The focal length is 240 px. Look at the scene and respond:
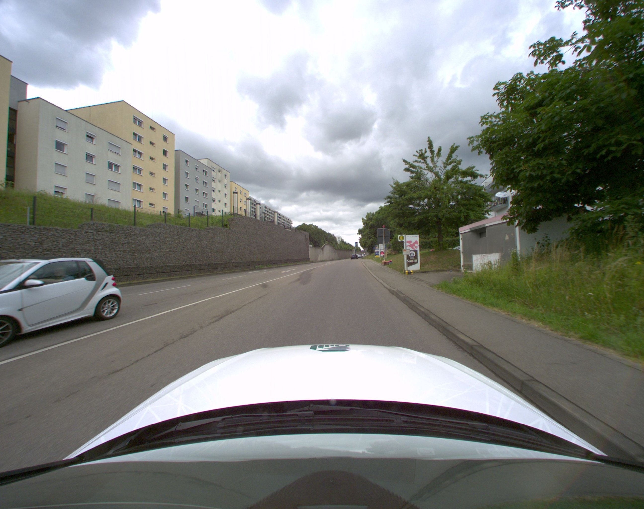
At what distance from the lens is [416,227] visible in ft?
61.2

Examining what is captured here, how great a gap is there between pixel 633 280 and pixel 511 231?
7.10m

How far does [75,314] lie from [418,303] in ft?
26.0

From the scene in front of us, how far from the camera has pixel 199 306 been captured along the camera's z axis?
7.23 meters

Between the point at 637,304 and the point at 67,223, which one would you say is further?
the point at 67,223

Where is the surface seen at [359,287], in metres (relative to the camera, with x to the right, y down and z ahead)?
(1.41, 1.49, 10.42)

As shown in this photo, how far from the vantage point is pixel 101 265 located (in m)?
5.86

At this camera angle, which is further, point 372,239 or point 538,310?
point 372,239

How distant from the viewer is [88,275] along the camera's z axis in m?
5.49

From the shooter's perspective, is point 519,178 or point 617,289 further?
point 519,178

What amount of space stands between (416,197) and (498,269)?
11.7 metres

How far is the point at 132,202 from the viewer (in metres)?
37.8

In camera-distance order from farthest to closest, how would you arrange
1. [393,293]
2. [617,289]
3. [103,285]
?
[393,293], [103,285], [617,289]

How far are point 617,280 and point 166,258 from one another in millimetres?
20767

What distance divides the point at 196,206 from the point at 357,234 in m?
42.7

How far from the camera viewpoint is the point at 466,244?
14010 mm

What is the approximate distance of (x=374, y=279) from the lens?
43.8ft

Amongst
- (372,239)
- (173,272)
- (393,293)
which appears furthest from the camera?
(372,239)

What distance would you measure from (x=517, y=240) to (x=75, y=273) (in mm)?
14220

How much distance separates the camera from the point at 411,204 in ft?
61.5

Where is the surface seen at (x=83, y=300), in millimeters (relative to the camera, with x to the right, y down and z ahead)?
(-5371, 1024, 5332)

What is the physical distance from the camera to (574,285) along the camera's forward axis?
15.6ft

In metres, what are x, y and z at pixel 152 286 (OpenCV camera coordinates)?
(-8.98, 1.71, 12.42)
